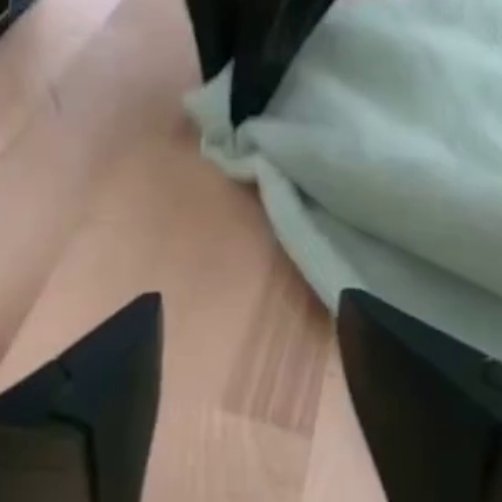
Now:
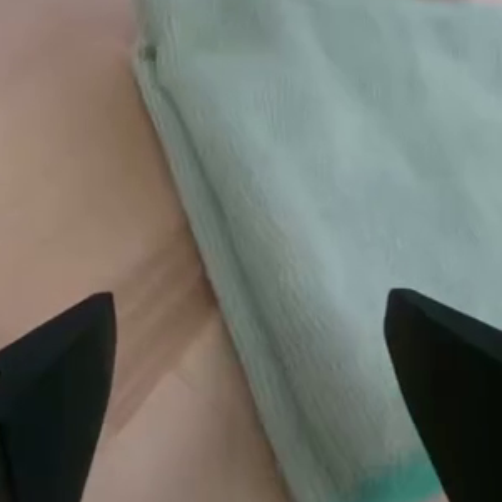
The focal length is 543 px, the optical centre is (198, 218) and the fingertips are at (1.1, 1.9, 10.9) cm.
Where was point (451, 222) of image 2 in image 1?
[496, 180]
